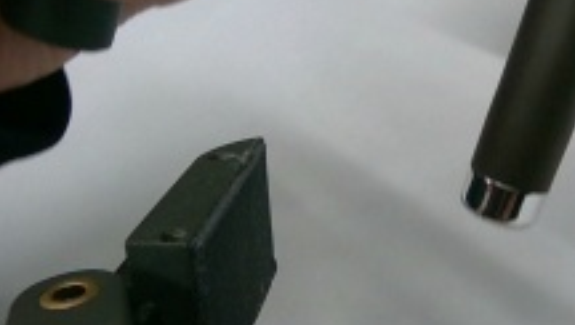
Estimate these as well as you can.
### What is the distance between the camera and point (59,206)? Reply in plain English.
Point (59,206) is at a depth of 32.4cm.

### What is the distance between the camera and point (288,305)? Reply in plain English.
Point (288,305) is at a depth of 22.9cm.

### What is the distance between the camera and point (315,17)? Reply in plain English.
Point (315,17) is at a depth of 36.9cm.

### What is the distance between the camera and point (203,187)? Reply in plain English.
Point (203,187) is at a depth of 9.2cm.

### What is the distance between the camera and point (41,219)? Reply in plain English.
Point (41,219) is at a depth of 32.1cm.

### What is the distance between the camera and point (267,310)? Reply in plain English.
Point (267,310) is at a depth of 23.2cm.

